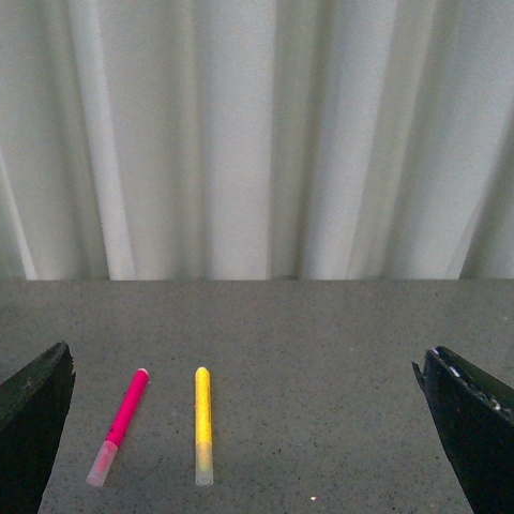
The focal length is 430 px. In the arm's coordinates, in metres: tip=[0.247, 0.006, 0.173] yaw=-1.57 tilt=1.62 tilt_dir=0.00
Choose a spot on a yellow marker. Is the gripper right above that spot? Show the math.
Yellow marker: pixel (203, 427)
Spot straight below the gripper: below the picture
Offset right in the picture ≈ -0.017 m
Offset up in the picture ≈ 0.204 m
Picture right, in the arm's axes = (cos(yaw), sin(yaw)) = (cos(-1.57), sin(-1.57)) = (0.001, -1.000)
Picture up, in the arm's axes = (-sin(yaw), cos(yaw)) = (1.000, 0.001)
Move = offset right · picture right + offset up · picture up = -0.017 · (0.001, -1.000) + 0.204 · (1.000, 0.001) = (0.204, 0.017) m
Target = tip + move = (0.247, 0.006) + (0.204, 0.017) = (0.451, 0.023) m
Length of the move = √(0.204² + 0.017²) = 0.205 m
Lined up (within 0.02 m)? 0.205 ≥ 0.02, so no
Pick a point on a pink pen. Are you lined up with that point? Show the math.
Pink pen: pixel (96, 475)
Spot straight below the gripper: below the picture
Offset right in the picture ≈ -0.109 m
Offset up in the picture ≈ 0.161 m
Picture right, in the arm's axes = (cos(yaw), sin(yaw)) = (cos(-1.57), sin(-1.57)) = (0.001, -1.000)
Picture up, in the arm's axes = (-sin(yaw), cos(yaw)) = (1.000, 0.001)
Move = offset right · picture right + offset up · picture up = -0.109 · (0.001, -1.000) + 0.161 · (1.000, 0.001) = (0.161, 0.109) m
Target = tip + move = (0.247, 0.006) + (0.161, 0.109) = (0.408, 0.115) m
Length of the move = √(0.161² + 0.109²) = 0.194 m
Lined up (within 0.02 m)? 0.194 ≥ 0.02, so no
